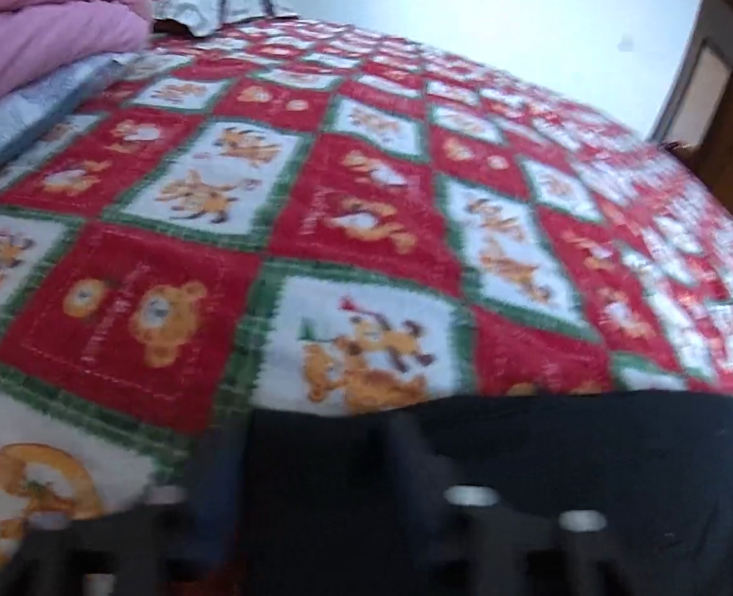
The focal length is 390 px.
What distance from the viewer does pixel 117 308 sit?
13.3cm

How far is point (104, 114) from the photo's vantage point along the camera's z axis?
0.266m

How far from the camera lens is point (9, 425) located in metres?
0.087

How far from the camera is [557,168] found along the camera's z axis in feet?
1.336

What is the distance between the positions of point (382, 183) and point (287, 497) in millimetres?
212

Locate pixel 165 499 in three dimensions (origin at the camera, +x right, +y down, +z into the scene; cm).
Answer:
(-4.0, 4.1, 6.3)

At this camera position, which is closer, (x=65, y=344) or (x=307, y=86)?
(x=65, y=344)

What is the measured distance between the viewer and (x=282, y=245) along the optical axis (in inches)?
7.18

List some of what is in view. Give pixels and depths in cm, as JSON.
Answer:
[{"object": "patterned pillow", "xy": [219, 7], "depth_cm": 56.0}]

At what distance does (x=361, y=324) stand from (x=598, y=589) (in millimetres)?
128

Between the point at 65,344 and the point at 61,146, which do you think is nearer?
the point at 65,344

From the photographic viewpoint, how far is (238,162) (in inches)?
9.33

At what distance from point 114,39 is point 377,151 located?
30.3 centimetres

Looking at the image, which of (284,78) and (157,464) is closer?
(157,464)

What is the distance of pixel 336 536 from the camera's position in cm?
9.5

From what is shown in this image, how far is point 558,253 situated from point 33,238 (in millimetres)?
336

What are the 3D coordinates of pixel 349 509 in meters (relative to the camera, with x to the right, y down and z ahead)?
(-0.004, 0.062, 0.102)

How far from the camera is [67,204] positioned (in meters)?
0.171
